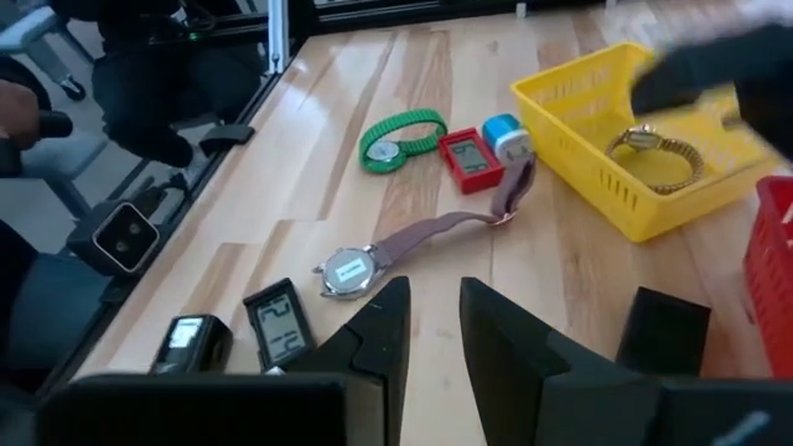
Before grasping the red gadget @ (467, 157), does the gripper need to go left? No.
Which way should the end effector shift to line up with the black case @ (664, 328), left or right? Right.
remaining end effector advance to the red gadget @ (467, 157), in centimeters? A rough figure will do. 23 cm.
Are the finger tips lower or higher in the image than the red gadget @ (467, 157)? Lower.
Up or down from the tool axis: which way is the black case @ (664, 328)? Down.
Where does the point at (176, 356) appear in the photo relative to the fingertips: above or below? Below.
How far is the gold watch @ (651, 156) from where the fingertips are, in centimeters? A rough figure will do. 28 cm.
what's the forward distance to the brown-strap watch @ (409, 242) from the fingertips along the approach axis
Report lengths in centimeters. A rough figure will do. 16 cm.
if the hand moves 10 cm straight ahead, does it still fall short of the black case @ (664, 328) No.
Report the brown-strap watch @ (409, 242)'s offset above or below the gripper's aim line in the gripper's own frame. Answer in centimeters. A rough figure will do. Down: 5 cm.
